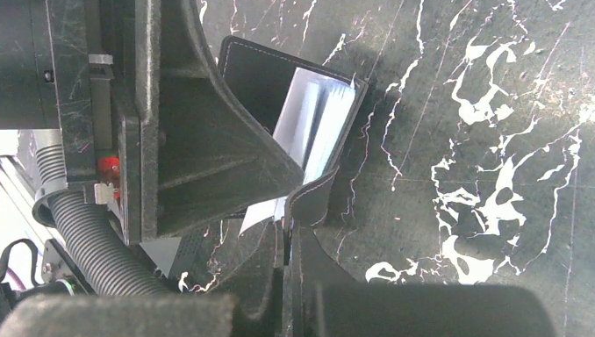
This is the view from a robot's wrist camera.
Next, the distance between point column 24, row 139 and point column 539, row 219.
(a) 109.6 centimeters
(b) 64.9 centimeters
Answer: (b)
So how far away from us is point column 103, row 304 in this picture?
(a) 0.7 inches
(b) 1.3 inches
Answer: (b)
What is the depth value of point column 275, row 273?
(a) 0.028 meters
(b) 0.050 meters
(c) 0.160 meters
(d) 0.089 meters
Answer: (d)
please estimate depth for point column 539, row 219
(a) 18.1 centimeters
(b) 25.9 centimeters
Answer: (a)
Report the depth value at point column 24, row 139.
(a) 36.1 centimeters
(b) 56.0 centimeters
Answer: (b)
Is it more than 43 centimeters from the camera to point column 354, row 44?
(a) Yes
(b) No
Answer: (b)
